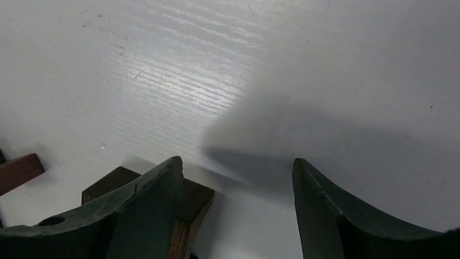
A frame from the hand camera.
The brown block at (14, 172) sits 18.5cm from the camera.
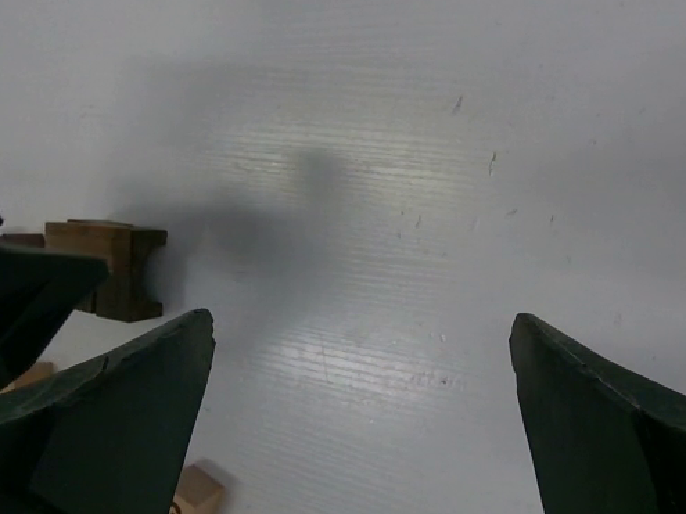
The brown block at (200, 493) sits 34.5cm from the camera.
